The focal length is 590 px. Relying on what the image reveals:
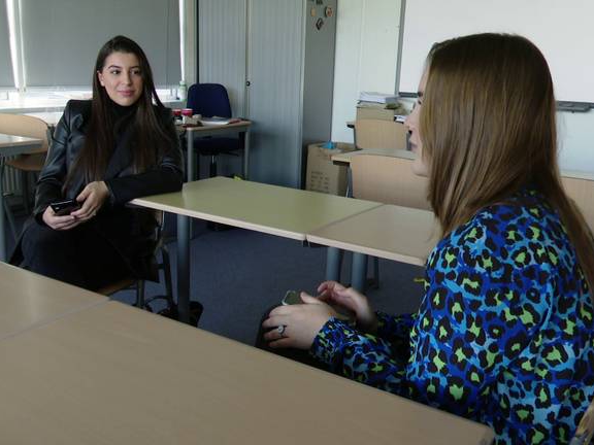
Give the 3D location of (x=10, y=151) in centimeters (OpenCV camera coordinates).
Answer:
(-142, -35, 289)

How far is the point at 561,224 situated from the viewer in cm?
87

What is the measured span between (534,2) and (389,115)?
4.36 feet

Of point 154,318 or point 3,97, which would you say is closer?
point 154,318

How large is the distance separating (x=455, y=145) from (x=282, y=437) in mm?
492

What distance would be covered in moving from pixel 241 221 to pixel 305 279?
168cm

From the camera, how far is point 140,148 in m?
2.10

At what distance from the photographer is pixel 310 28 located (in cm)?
515

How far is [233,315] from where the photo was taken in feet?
9.18

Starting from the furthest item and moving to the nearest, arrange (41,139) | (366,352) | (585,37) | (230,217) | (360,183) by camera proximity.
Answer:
(585,37) → (41,139) → (360,183) → (230,217) → (366,352)

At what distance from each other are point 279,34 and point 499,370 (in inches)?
190

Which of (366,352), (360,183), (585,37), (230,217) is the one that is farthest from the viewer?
(585,37)

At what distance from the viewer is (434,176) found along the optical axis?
37.2 inches

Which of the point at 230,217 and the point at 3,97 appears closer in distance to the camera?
the point at 230,217

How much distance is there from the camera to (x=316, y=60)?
5.31m

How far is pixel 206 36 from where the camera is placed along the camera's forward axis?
563cm

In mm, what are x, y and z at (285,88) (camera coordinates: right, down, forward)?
(-108, -1213, 5339)

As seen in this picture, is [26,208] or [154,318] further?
[26,208]

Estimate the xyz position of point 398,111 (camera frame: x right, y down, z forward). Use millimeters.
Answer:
(857, -938, 5041)

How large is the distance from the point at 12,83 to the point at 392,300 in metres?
3.27

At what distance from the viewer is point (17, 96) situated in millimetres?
4528

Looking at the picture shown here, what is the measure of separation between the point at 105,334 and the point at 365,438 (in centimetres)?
46

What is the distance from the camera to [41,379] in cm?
80
